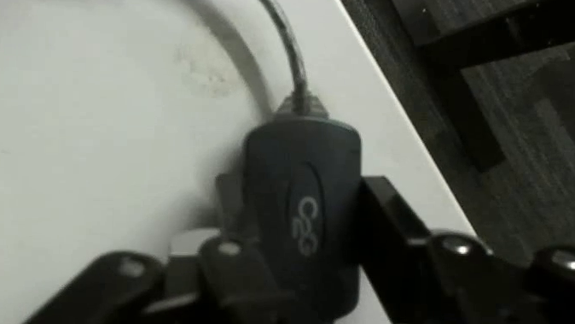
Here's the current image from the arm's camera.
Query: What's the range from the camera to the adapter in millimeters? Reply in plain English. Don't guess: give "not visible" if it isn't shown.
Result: The adapter sits about 149 mm away.
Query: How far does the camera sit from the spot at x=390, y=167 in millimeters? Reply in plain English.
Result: Around 179 mm.
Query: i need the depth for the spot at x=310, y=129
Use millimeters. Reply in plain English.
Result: Close to 150 mm.
